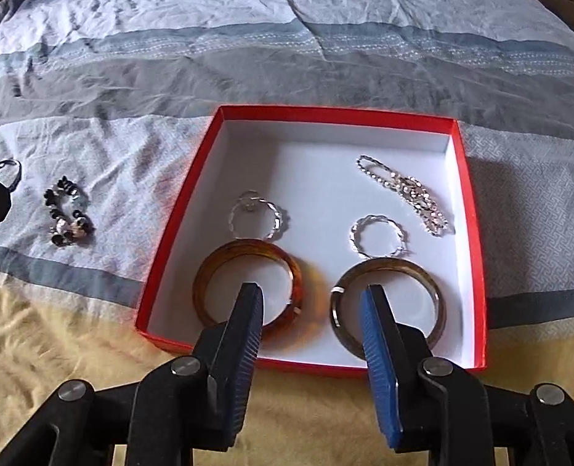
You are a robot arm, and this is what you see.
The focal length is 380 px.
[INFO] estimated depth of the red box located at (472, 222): 233 millimeters
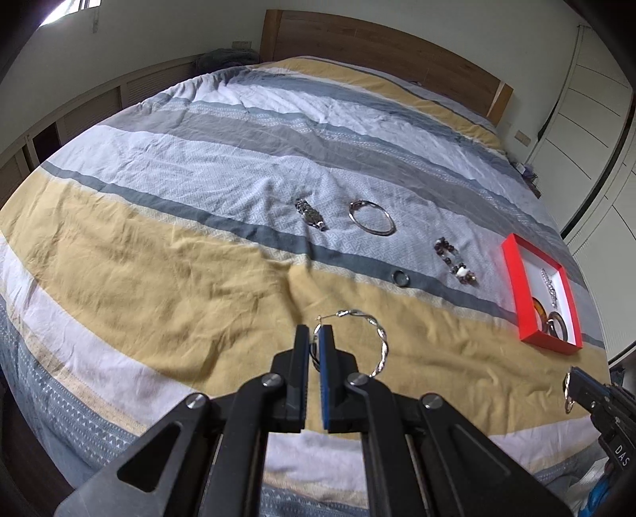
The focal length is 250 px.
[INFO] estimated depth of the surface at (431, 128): 808 millimeters
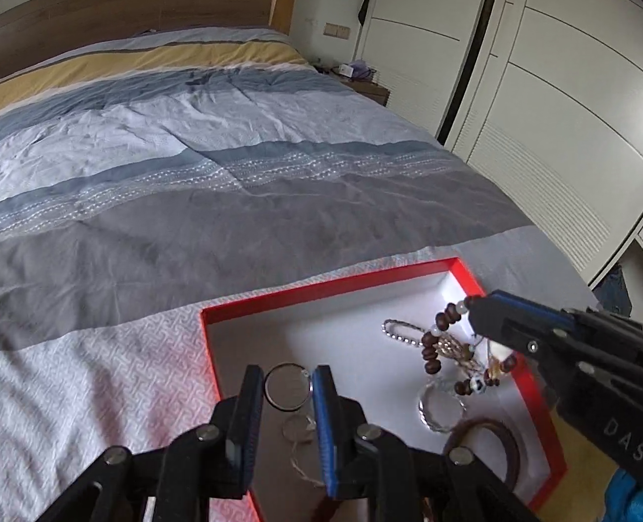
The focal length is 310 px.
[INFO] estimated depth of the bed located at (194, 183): 309 millimeters
